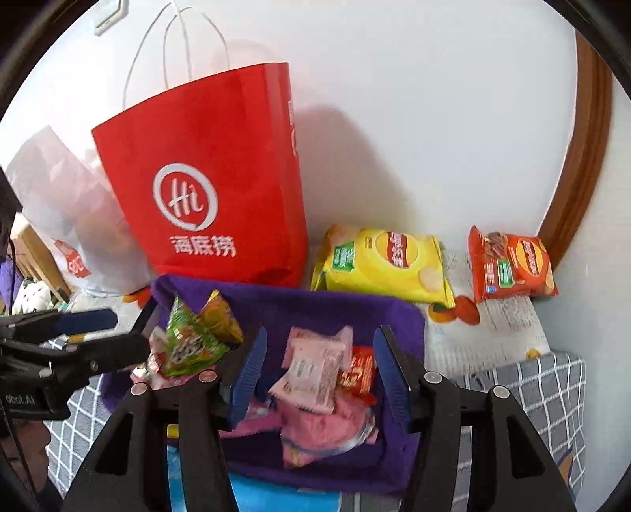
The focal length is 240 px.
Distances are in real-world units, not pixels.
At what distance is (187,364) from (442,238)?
40.7 cm

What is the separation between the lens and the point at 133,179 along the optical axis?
0.201 m

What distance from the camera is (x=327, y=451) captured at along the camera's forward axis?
153mm

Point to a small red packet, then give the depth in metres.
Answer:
(361,373), 0.217 metres

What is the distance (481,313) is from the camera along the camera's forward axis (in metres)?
0.290

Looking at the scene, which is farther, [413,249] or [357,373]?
[413,249]

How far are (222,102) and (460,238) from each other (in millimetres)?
400

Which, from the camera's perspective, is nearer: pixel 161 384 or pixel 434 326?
pixel 161 384

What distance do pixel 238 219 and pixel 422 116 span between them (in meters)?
0.265

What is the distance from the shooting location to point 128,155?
0.178m

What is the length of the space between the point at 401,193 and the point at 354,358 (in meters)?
0.242

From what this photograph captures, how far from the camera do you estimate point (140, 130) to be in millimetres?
159

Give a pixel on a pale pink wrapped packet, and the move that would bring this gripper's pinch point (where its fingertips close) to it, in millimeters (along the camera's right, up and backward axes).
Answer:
(311,370), offset (-9, -51, -67)

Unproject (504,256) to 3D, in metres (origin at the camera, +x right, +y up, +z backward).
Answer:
(0.283, 0.018, -0.297)

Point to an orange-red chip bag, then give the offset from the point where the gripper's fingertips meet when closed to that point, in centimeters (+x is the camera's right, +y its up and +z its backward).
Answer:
(509, 263), offset (28.9, 4.4, -16.3)

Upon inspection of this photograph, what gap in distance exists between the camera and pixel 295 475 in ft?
0.503

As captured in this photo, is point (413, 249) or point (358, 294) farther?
point (413, 249)

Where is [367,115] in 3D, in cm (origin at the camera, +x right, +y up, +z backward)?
(6.1, 19.7, -26.4)

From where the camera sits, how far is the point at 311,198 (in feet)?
1.149

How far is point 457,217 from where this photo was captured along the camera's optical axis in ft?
1.140
